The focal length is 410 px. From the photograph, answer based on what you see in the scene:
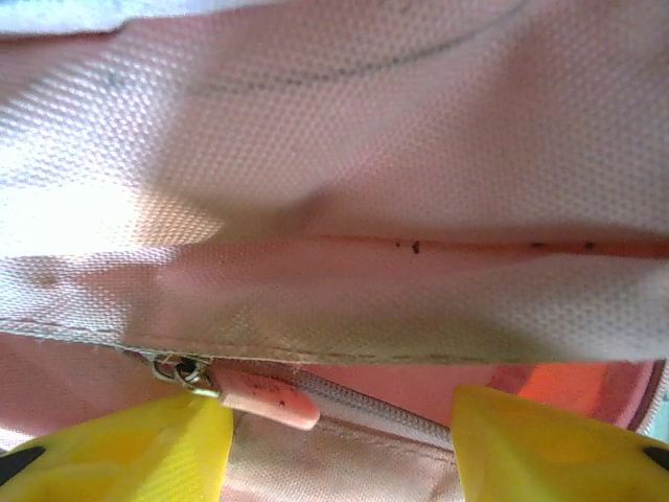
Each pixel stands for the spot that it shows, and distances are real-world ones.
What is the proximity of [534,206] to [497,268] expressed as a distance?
1.2 cm

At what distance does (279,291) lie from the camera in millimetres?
78

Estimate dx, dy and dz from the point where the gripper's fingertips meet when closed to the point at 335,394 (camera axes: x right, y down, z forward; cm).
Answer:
(-0.1, -0.1, 0.4)

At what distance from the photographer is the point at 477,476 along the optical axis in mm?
78

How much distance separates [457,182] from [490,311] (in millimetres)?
22

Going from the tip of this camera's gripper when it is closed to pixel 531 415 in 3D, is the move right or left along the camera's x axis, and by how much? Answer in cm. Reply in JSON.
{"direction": "right", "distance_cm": 3.5}

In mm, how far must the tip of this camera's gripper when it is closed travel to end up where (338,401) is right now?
5

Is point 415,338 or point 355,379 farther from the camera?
point 355,379

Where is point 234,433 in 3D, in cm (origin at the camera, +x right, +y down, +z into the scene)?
(-2.5, 4.6, 10.5)

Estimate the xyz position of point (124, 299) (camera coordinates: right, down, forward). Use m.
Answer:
(-0.041, 0.009, 0.082)

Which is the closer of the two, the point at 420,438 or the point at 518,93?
the point at 518,93

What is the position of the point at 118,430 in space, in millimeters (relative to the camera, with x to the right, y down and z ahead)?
(-37, 30, 70)

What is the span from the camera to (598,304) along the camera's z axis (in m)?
0.065

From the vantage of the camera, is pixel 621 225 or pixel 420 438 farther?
pixel 420 438

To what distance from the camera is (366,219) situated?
74 millimetres

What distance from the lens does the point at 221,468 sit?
88 millimetres

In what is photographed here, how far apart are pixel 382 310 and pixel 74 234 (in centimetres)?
5.5

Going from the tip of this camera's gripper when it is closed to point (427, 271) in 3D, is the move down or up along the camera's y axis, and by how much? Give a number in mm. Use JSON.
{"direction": "up", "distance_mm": 31}

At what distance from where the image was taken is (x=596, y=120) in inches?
2.33

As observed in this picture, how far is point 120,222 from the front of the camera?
70mm

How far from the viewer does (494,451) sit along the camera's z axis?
7.0 centimetres

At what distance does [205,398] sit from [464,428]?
53 mm

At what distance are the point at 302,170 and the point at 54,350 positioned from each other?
0.078m

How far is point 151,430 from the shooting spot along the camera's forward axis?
7.0 cm

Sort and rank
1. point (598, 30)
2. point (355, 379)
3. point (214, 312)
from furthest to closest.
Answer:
point (355, 379), point (214, 312), point (598, 30)

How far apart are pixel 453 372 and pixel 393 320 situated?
42 mm

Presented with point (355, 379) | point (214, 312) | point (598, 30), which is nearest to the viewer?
point (598, 30)
